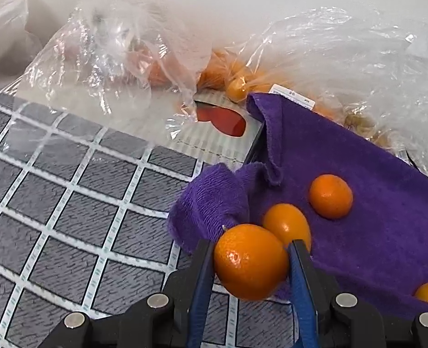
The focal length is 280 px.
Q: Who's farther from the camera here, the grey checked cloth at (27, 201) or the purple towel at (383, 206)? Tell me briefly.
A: The purple towel is further away.
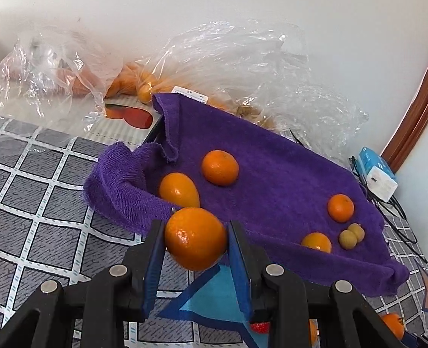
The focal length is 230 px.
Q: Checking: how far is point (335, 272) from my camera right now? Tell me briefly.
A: It's about 0.193 m away.
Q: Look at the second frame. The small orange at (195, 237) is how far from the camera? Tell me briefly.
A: The small orange at (195, 237) sits about 0.103 m away.
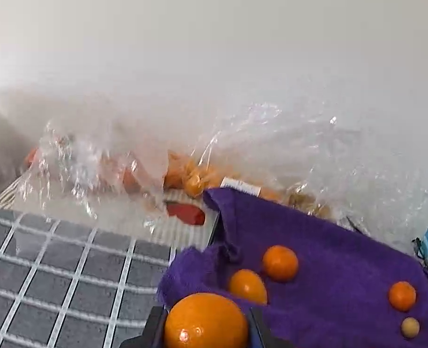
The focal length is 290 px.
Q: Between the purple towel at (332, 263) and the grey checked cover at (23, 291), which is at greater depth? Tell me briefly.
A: The purple towel, by depth.
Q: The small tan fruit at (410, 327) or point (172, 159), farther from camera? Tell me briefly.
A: Point (172, 159).
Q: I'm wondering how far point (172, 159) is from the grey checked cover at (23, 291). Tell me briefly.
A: Roughly 0.301 m in a straight line.
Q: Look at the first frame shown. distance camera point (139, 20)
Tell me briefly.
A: 0.267 m from the camera.
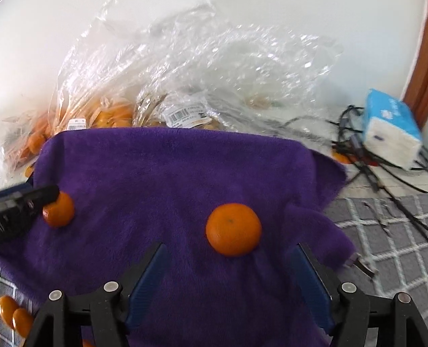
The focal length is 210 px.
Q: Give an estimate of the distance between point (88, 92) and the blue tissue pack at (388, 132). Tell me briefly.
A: I'd say 0.444 m.
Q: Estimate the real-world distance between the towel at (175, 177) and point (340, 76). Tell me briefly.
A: That's roughly 0.334 m.
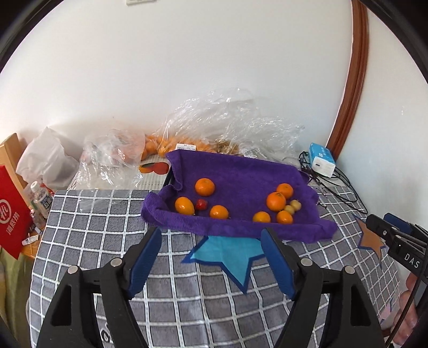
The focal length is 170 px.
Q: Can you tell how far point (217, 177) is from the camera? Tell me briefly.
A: I'd estimate 0.395 m.
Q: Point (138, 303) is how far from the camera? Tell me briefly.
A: It's 0.171 m away.
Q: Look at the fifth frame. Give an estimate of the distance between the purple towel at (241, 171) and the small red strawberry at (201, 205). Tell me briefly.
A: I get 0.166 m.
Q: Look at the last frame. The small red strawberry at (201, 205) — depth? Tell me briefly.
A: The camera is 0.308 m from the small red strawberry at (201, 205).
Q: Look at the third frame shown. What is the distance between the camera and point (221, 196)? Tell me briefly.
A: Estimated at 0.362 m.
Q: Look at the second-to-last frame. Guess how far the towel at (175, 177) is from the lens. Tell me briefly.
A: 0.213 m from the camera.
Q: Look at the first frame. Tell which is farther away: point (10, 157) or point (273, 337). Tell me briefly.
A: Point (10, 157) is farther.
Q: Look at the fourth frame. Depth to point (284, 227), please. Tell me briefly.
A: 0.162 m, roughly.
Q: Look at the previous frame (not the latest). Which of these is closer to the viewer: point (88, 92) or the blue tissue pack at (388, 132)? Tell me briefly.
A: The blue tissue pack at (388, 132) sits closer.
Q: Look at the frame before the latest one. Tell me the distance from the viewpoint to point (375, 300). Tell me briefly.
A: 0.053 m.
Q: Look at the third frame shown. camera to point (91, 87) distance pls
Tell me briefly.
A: It's about 0.460 m away.
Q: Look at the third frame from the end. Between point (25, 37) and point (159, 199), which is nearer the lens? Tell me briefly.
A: Point (159, 199) is closer.
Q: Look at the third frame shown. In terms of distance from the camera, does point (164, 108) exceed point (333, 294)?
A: Yes.
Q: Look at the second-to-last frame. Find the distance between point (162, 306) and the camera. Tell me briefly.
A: It's roughly 0.130 m from the lens.
